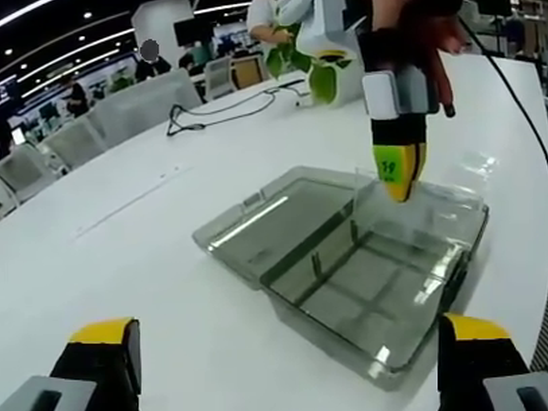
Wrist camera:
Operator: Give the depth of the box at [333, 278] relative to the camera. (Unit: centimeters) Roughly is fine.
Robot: It's roughly 23 centimeters from the lens.
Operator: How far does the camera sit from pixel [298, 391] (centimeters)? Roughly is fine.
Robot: Pixel [298, 391] sits about 16 centimeters away.
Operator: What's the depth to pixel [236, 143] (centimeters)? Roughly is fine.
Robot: I'd say 59 centimeters.
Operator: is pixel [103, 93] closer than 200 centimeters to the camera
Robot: no
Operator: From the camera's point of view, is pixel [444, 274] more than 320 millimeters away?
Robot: no
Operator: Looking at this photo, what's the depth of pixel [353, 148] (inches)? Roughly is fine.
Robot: Somewhere near 17 inches.
